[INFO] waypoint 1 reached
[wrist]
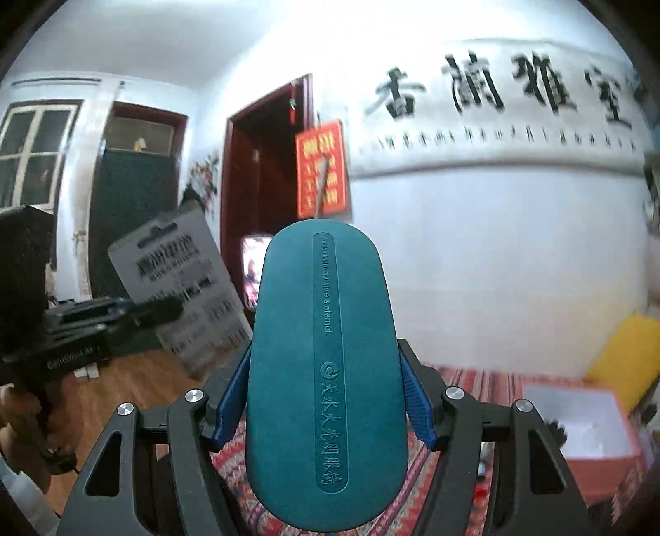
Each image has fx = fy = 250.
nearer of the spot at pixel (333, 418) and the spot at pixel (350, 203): The spot at pixel (333, 418)
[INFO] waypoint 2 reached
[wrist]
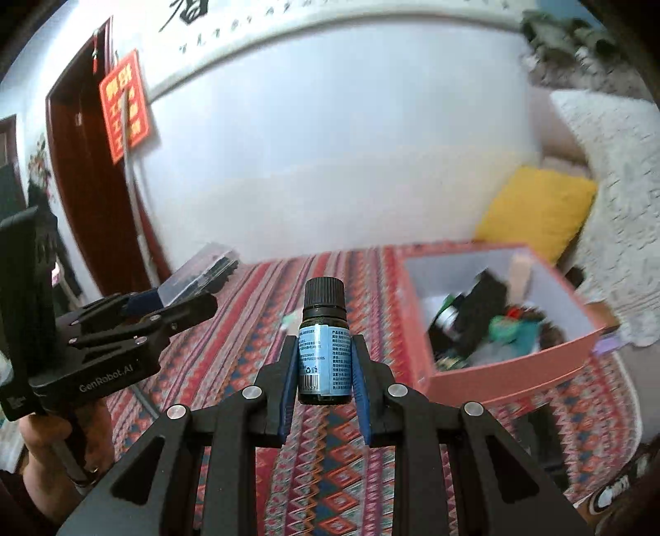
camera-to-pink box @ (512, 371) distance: 23.8cm
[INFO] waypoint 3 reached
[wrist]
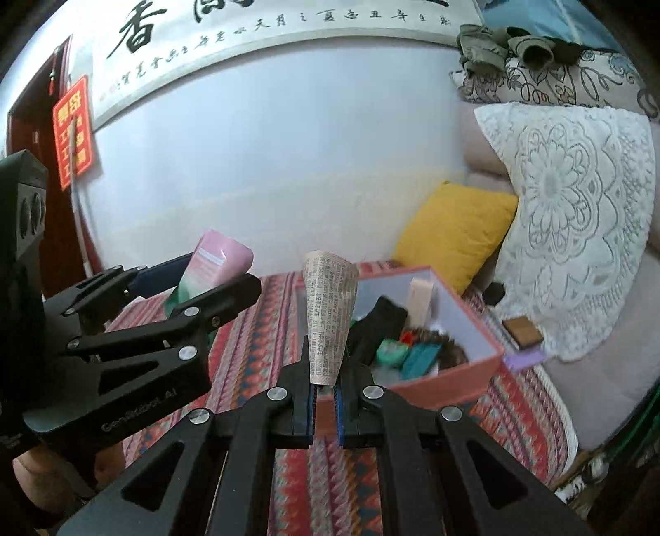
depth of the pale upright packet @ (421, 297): 52.5cm
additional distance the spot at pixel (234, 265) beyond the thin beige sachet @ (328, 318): 4.6cm
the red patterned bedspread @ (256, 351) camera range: 57.6cm
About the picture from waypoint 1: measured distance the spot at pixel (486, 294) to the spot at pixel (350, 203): 73.4cm
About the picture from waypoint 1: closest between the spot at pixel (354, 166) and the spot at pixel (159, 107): The spot at pixel (354, 166)
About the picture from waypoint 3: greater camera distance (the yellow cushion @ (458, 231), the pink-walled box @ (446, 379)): The yellow cushion
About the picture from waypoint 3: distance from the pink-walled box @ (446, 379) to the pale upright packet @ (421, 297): 22.5cm
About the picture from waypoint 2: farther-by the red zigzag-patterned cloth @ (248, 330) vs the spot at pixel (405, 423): 52.8cm
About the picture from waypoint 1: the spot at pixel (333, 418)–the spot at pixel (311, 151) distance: 138.8cm
